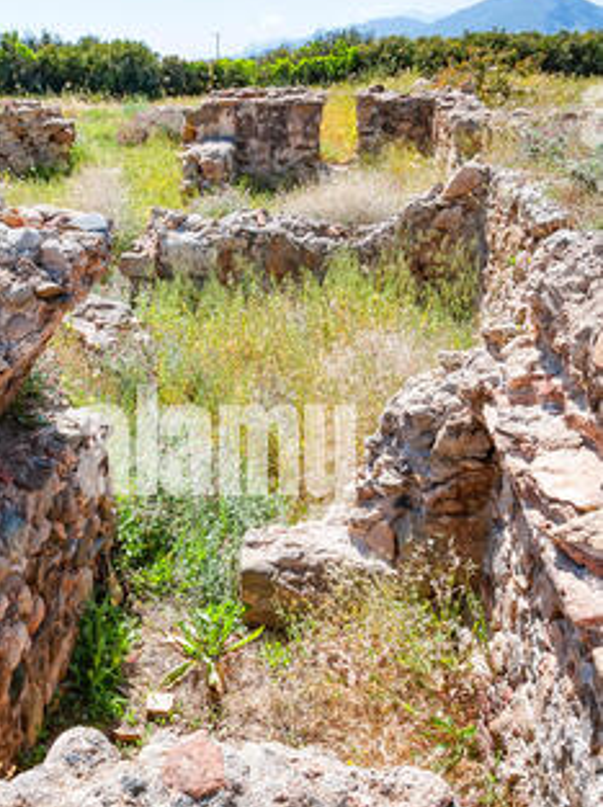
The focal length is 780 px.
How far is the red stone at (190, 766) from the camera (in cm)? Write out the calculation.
Endpoints: (196, 732), (196, 801)
Real size ≈ 15.3 cm
Size in the image = 801 - 732 = 69 px
Distance = focal length · real size / size in the image = 780 · 15.3 / 69 = 173.0 cm
